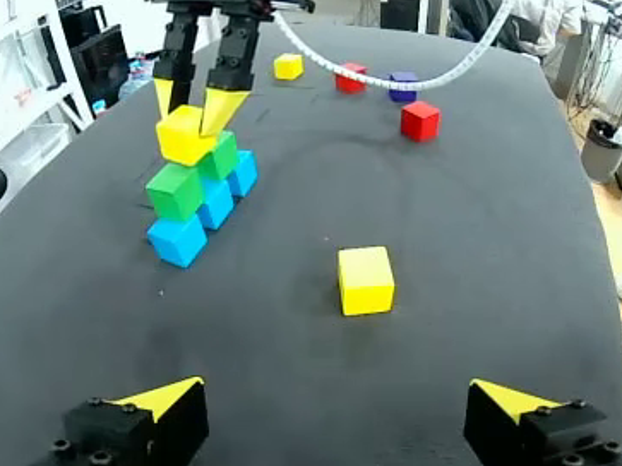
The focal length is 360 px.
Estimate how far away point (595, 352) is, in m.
0.20
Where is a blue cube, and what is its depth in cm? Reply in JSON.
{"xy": [175, 240], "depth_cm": 23.8}
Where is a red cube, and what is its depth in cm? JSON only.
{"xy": [418, 115], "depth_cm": 34.2}
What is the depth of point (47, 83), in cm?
131.9
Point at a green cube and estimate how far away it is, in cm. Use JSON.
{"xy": [175, 192], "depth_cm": 22.8}
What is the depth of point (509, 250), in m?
0.26
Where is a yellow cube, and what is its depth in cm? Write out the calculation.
Position in the image: (365, 280)
Edge pixels: (363, 247), (369, 312)
Size in the image = sqrt((369 - 363)^2 + (312 - 247)^2) = 65 px
Actual size: about 4.1 cm
Distance = focal length * actual size / size in the image = 360 * 4.1 / 65 = 22.7 cm
